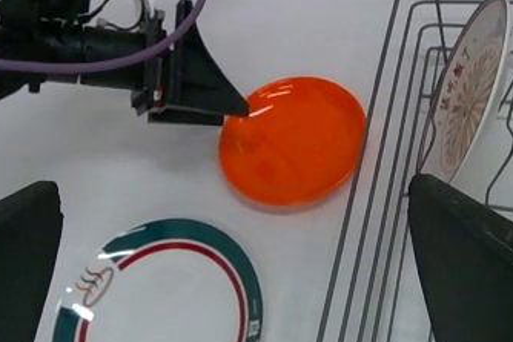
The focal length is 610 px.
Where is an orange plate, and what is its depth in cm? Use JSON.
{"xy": [287, 154], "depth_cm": 60.4}
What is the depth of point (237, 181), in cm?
59.2
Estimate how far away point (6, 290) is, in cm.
11.5
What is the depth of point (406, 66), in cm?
63.5
